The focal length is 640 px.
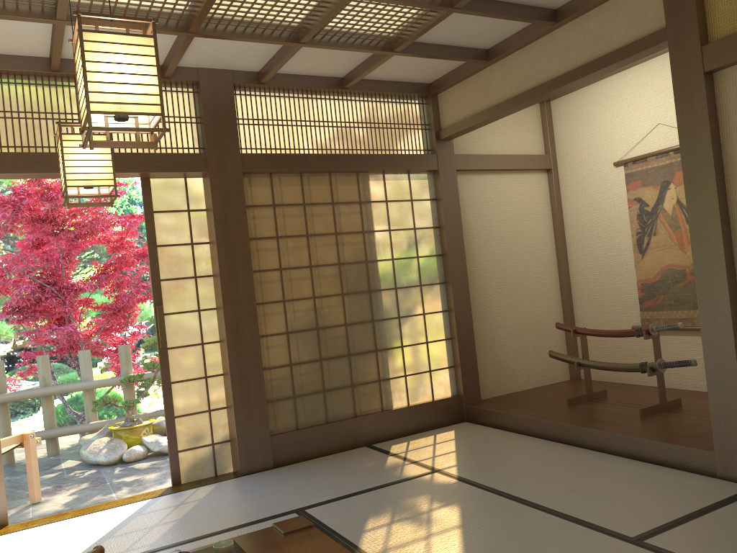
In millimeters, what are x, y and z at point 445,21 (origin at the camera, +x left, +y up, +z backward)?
(-519, 1724, -4324)

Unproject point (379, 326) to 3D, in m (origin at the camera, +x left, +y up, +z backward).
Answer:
(-0.09, -0.42, -5.36)

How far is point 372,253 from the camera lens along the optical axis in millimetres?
5371

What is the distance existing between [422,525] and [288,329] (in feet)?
6.79

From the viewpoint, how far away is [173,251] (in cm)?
470

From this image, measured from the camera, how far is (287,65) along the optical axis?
15.8 feet

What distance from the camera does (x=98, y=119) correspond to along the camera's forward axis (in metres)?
2.07

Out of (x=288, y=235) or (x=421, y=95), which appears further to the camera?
(x=421, y=95)

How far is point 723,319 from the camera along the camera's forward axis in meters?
3.46

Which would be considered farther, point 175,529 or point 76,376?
point 76,376

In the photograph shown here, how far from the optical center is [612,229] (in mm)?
5810

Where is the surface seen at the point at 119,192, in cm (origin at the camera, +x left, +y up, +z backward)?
(252, 85, -644)

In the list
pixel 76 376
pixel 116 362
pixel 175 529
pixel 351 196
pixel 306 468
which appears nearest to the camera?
pixel 175 529

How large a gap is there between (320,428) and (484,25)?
10.6 ft

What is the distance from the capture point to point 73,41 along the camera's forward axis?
203cm

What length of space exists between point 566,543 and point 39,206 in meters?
6.04

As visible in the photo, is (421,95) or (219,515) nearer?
(219,515)

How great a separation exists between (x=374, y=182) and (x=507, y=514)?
299 centimetres

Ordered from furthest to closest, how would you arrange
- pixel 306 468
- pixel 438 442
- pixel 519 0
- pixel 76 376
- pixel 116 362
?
pixel 76 376 > pixel 116 362 > pixel 438 442 > pixel 306 468 > pixel 519 0

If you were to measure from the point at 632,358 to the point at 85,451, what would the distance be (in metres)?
5.09

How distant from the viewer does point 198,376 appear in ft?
15.5

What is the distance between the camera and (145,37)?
6.38 ft

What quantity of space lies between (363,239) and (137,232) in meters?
3.45
